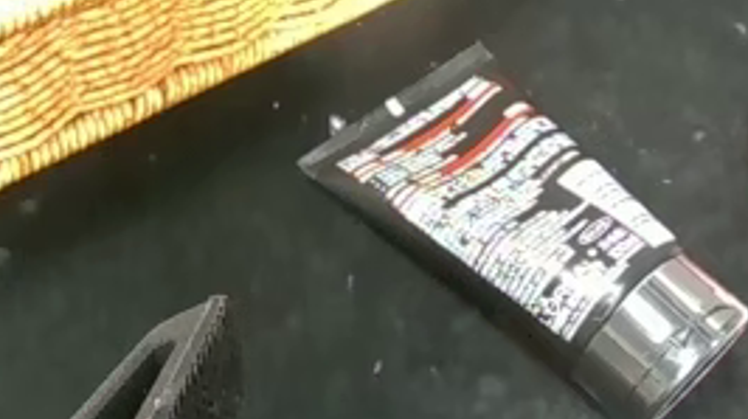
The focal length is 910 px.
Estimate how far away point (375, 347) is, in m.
0.260
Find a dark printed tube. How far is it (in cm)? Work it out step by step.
Location: (459, 170)
Edges: (473, 299), (601, 168)
Span in the image = sqrt((601 - 473)^2 + (299 - 168)^2) = 183 px
Real span ≈ 5.2 cm
Depth = focal length * real span / span in the image = 910 * 5.2 / 183 = 25.9 cm
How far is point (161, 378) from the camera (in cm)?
10.2
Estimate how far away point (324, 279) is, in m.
0.262
